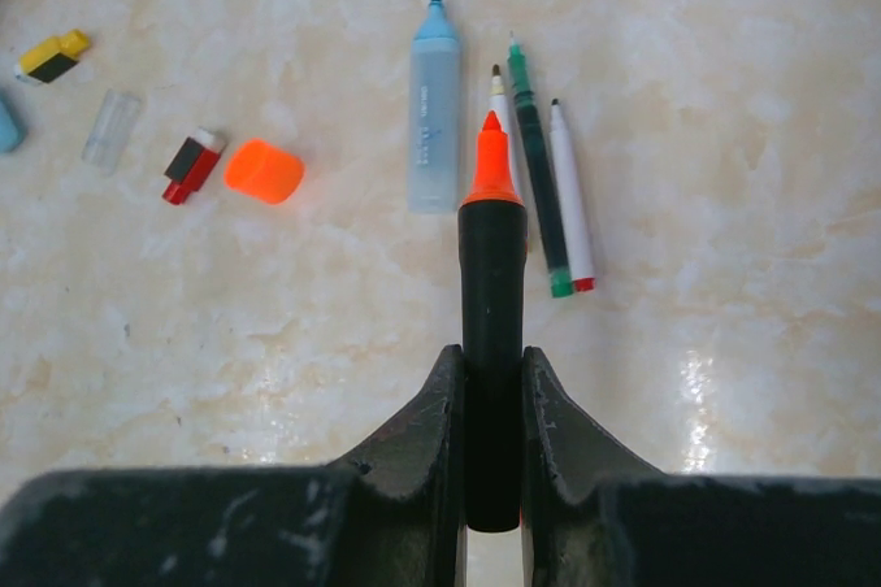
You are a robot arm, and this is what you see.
Q: Would you mind estimating how wide the uncapped black marker is? Use centimetres.
A: 1.3
Q: Distance, the light-blue highlighter at (434, 109) to the uncapped black marker at (493, 265)? Use centimetres.
A: 14.7
Q: I need to know which of the desk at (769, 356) and the uncapped black marker is farther from the camera.
A: desk
Q: The uncapped black marker — how long is it? Use centimetres.
A: 10.1
